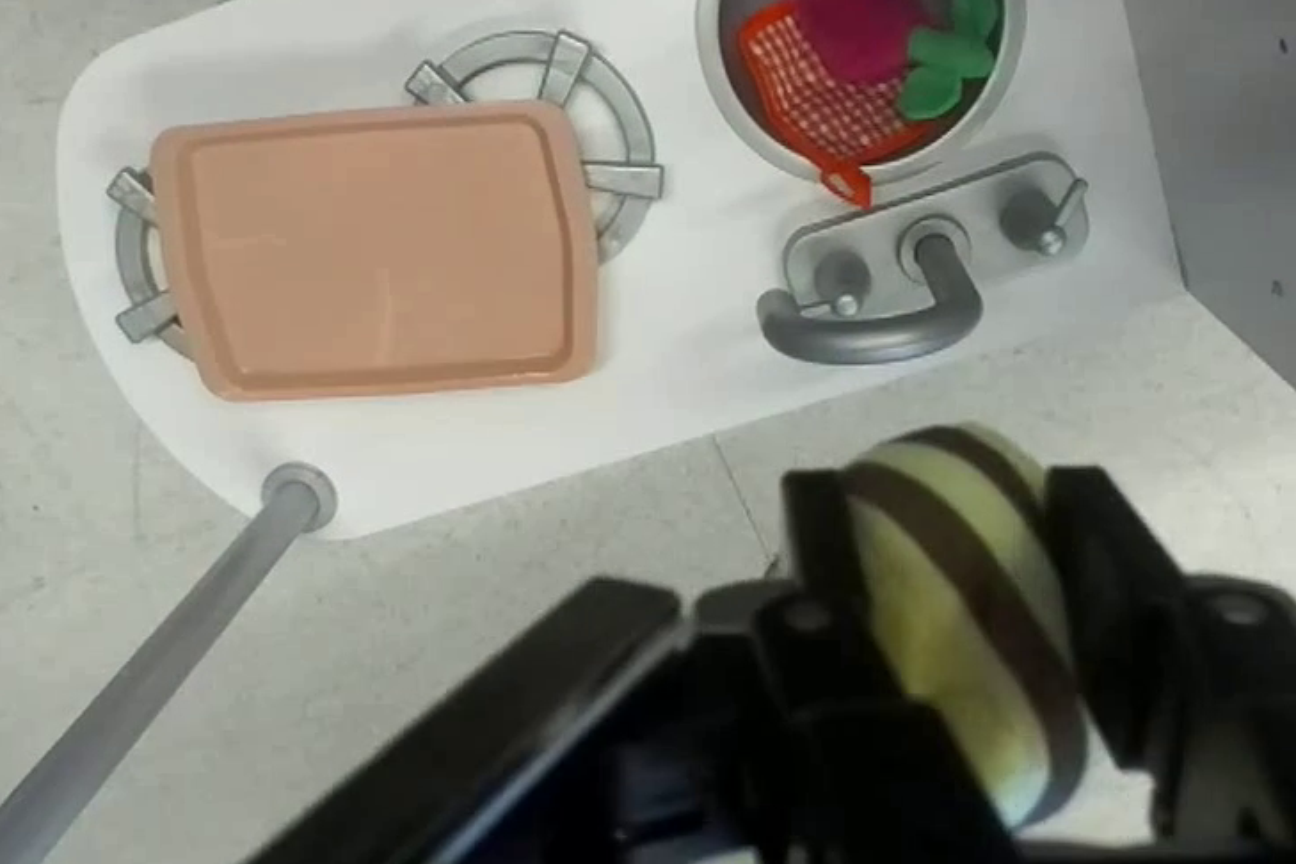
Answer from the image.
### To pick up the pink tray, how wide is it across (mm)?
151 mm

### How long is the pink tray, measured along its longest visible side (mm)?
234 mm

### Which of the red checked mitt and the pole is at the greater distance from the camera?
the red checked mitt

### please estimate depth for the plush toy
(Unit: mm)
154 mm

